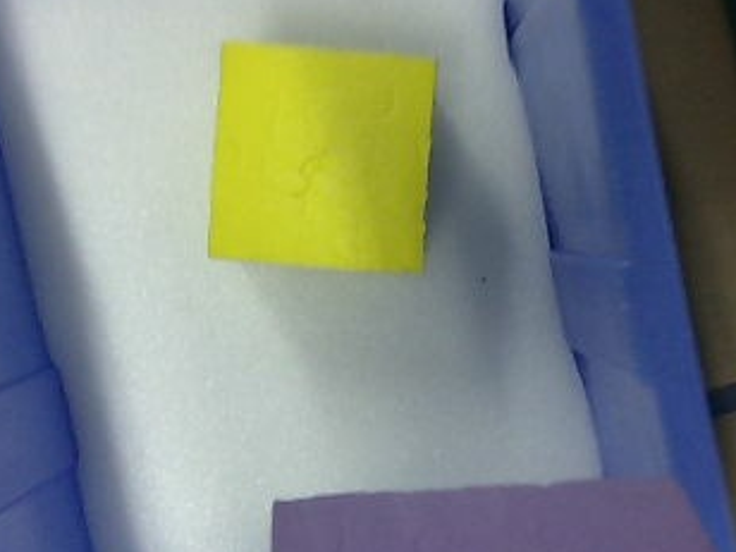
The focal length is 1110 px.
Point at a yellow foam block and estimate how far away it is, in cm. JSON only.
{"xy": [323, 144], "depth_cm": 31.1}
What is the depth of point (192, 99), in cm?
36.8
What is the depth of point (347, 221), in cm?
31.2
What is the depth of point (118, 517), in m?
0.37
